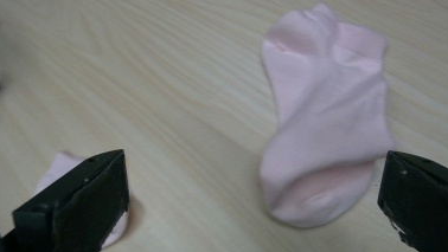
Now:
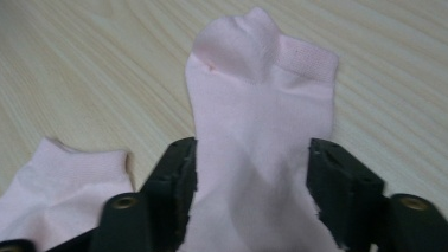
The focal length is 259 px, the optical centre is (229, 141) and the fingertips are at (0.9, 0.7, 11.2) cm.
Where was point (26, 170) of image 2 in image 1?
[48, 177]
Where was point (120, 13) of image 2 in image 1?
[107, 51]
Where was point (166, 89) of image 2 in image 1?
[147, 106]
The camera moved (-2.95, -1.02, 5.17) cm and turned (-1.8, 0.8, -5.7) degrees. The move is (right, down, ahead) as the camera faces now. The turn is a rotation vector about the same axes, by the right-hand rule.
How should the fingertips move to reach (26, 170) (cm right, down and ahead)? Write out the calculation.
In image 1: (48, 177)
Lens distortion: small
Without the rotation = (48, 177) rotated by (1.8, -0.8, 5.7) degrees = (41, 151)
Disparity in y = 151 - 170 = -19 px
Pixels from centre = 151 - 141 = 10 px
Depth = (focal length * move down - pixels from centre * move ahead) / disparity = (259 * (-1.02) - 10 * 5.17) / (-19) = (-264.18 - 51.7) / (-19) = -315.88 / (-19) = 16.6 cm
Right of the camera: about -13.2 cm
Down from the camera: about 1.9 cm
From the fingertips = (right, down, depth) - fingertips = (-13.2, 1.9, 16.6) - (0.9, 0.7, 11.2) = (-14.1, 1.2, 5.4) cm
If I closed now, would that point be between the fingertips? no
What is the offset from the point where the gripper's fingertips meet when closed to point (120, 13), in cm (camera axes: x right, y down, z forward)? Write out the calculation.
In image 1: (107, 51)
Lens distortion: small
Without the rotation = (107, 51) rotated by (1.8, -0.8, 5.7) degrees = (111, 29)
Disparity in y = 29 - 13 = 16 px
Pixels from centre = 29 - 141 = -112 px
Depth = (focal length * move down - pixels from centre * move ahead) / disparity = (259 * (-1.02) - (-112) * 5.17) / 16 = (-264.18 - (-579.04)) / 16 = 314.86 / 16 = 19.7 cm
Right of the camera: about -8.4 cm
Down from the camera: about -9.9 cm
From the fingertips = (right, down, depth) - fingertips = (-8.4, -9.9, 19.7) - (0.9, 0.7, 11.2) = (-9.3, -10.6, 8.5) cm
If I closed now, would that point be between the fingertips? no
